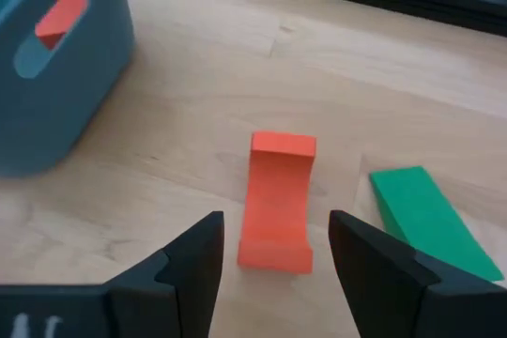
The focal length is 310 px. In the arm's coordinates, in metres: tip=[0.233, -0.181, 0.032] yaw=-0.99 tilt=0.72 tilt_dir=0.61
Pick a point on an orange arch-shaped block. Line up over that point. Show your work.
Orange arch-shaped block: pixel (277, 199)
Where the gripper would land: (271, 234)
Error right in the image ≈ 0.004 m
Error up in the image ≈ 0.017 m
Image right, in the arm's axes = (cos(yaw), sin(yaw)) = (cos(-0.99), sin(-0.99)) = (0.549, -0.836)
Image up, in the arm's axes = (-sin(yaw), cos(yaw)) = (0.836, 0.549)
Move = error right × image right + error up × image up = 0.004 × (0.549, -0.836) + 0.017 × (0.836, 0.549) = (0.016, 0.006) m
Goal = tip + move = (0.233, -0.181) + (0.016, 0.006) = (0.249, -0.175) m
Distance to move = √(0.016² + 0.006²) = 0.017 m
Lined up to begin with (within 0.02 m)? 0.017 < 0.02, so yes
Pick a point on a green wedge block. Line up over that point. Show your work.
Green wedge block: pixel (428, 221)
Where the gripper would land: (271, 234)
Error right in the image ≈ 0.072 m
Error up in the image ≈ 0.006 m
Image right, in the arm's axes = (cos(yaw), sin(yaw)) = (cos(-0.99), sin(-0.99)) = (0.549, -0.836)
Image up, in the arm's axes = (-sin(yaw), cos(yaw)) = (0.836, 0.549)
Move = error right × image right + error up × image up = 0.072 × (0.549, -0.836) + 0.006 × (0.836, 0.549) = (0.045, -0.057) m
Goal = tip + move = (0.233, -0.181) + (0.045, -0.057) = (0.278, -0.238) m
Distance to move = √(0.045² + (-0.057)²) = 0.073 m
Lined up to begin with (within 0.02 m)? 0.073 ≥ 0.02, so no
